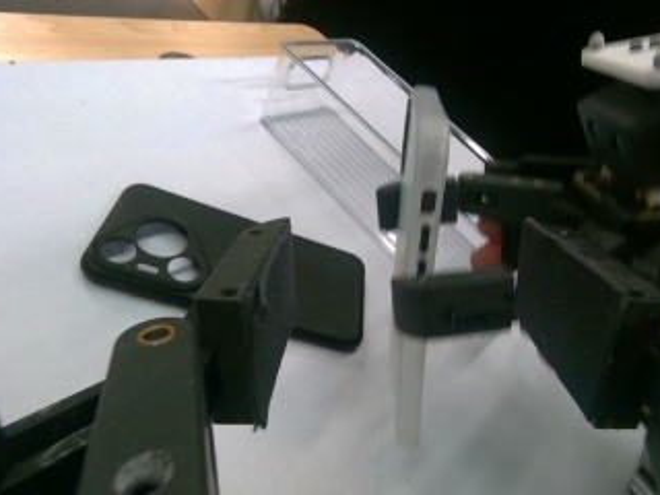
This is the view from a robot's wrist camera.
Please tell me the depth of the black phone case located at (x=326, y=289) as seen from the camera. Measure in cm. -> 29.3
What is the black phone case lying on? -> The black phone case is lying on a white tabletop.
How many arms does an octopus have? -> Eight
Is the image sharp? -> No, it's a bit blurry
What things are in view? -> Black phone case, whitish phone case, clear tray, robot grippers
